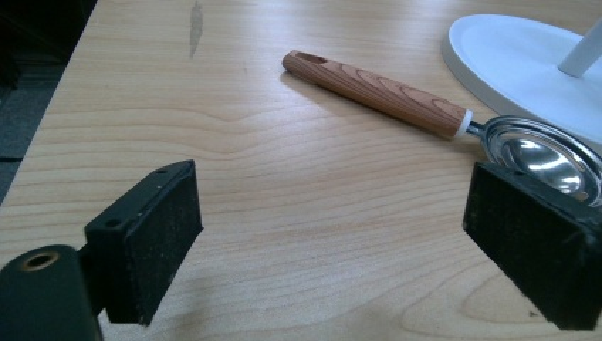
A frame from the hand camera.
[request] Distance of the spot at pixel (281, 249) relative to the spot at pixel (369, 210), in mm?
[reply] 47 millimetres
[request] camera to the spot at pixel (301, 201) distance pls
Report lengths in mm.
[reply] 144 millimetres
[request] Let me know the depth of the spot at pixel (190, 189). Report lengths in mm.
[reply] 89 millimetres
[request] Find which of the spot at pixel (215, 182) and the spot at pixel (249, 29) lies farther from the camera.
[reply] The spot at pixel (249, 29)
[request] How far is the spot at pixel (581, 135) from me, looking through this camera, in mm?
[reply] 195 millimetres
[request] Depth reading at the spot at pixel (369, 210), in mm?
[reply] 146 millimetres
[request] Find the distance between the spot at pixel (281, 249) and the camera. Report lengths in mm.
[reply] 127 millimetres
